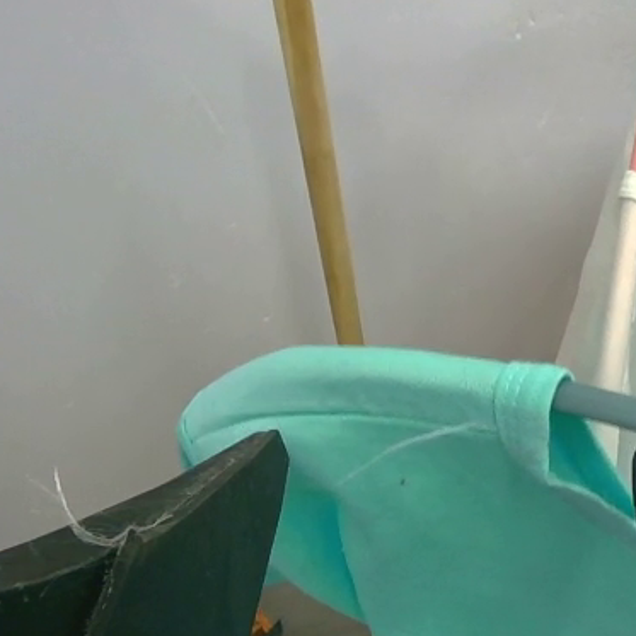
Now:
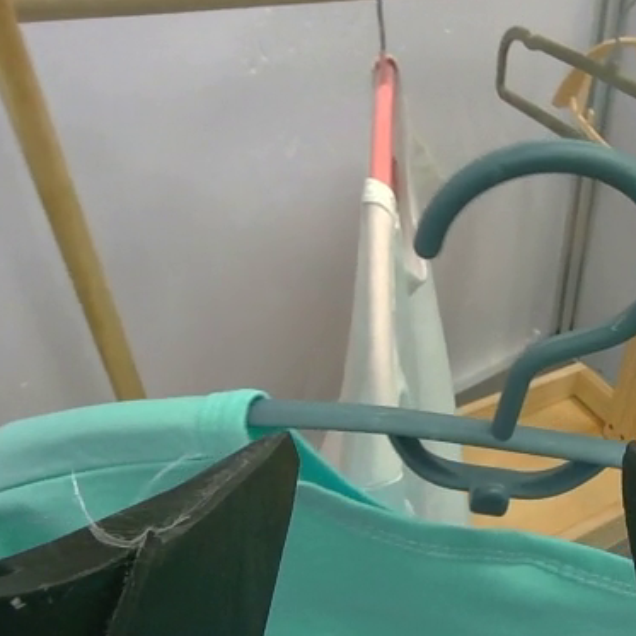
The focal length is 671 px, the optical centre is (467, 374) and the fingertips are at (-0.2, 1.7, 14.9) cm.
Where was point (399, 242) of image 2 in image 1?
out of view
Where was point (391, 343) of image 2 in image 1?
[625, 343]
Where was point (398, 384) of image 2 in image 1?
[624, 380]
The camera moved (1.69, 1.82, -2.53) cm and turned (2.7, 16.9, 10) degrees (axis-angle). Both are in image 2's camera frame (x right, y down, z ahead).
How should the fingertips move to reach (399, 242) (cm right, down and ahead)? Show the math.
Match in image 1: out of view, so can't triangulate
Estimated depth ~ 36.6 cm
Right of the camera = (x - centre x) * depth / focal length = (399 - 467) * 36.6 / 671 = -3.7 cm
Down from the camera = (y - centre y) * depth / focal length = (242 - 374) * 36.6 / 671 = -7.2 cm
From the fingertips = (right, down, depth) - fingertips = (-3.7, -7.2, 36.6) - (-0.2, 1.7, 14.9) = (-3.5, -8.9, 21.7) cm
Between the fingers? no
